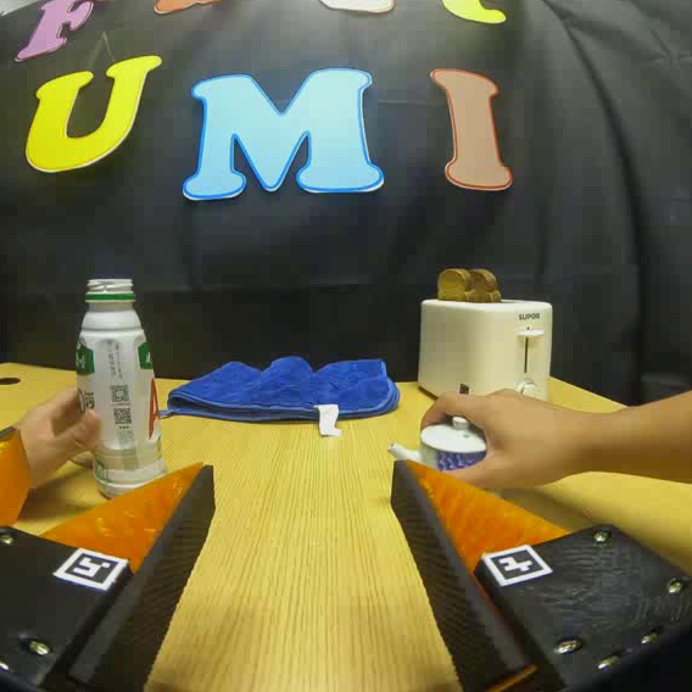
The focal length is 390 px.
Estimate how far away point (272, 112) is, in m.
0.649
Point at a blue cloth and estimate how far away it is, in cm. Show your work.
Location: (244, 392)
Opposite edges: (171, 391), (394, 386)
Size in the image = √((394 - 171)² + (391 - 386)²) = 223 px
Real size ≈ 31.2 cm
Distance from the camera = focal length · real size / size in the image = 390 · 31.2 / 223 = 54.6 cm
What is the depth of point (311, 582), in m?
0.167
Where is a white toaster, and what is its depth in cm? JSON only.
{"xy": [481, 338], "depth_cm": 43.0}
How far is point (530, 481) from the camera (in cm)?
18.4
